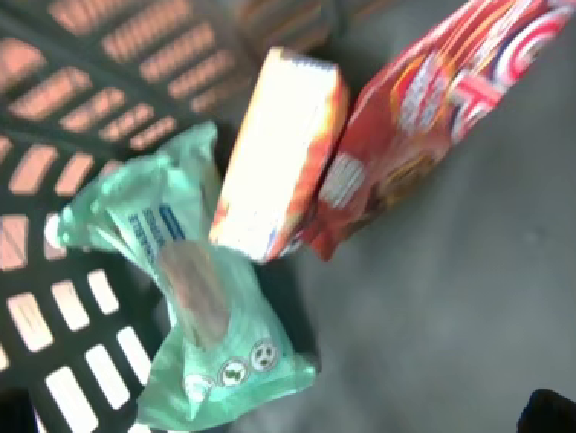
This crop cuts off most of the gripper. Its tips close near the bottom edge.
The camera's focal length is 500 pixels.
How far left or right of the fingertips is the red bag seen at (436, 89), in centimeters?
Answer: Looks like 6.1 centimeters to the right.
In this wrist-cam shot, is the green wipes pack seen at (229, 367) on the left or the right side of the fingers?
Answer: Left, no doubt.
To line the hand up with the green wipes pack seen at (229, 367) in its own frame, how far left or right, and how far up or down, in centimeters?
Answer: Shift 1.9 centimeters to the left and 6.4 centimeters down.
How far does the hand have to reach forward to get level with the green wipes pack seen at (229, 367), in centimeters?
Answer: Approximately 8.9 centimeters.
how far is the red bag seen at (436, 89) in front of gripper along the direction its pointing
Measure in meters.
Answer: 0.123 meters more.
